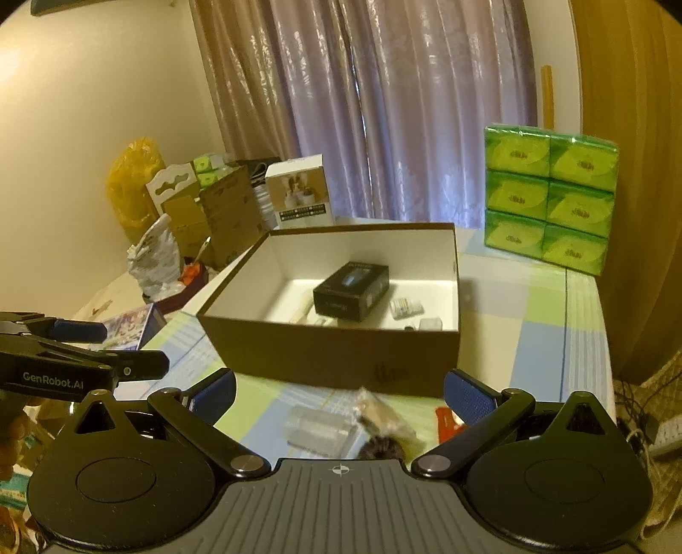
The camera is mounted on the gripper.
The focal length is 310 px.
what is distance of the spot at pixel <145, 313> to the camera 76.5 cm
Depth estimate for the spot at pixel <487, 323>, please. 45.7 cm
Which is farther away in this picture, the spot at pixel <608, 286> or the spot at pixel <424, 128>? the spot at pixel <424, 128>
Is the spot at pixel <188, 248> nearer than 80 cm to the camera or not? Yes or no? no
Guess how far the spot at pixel <249, 193> is from the lens. 151.9 cm
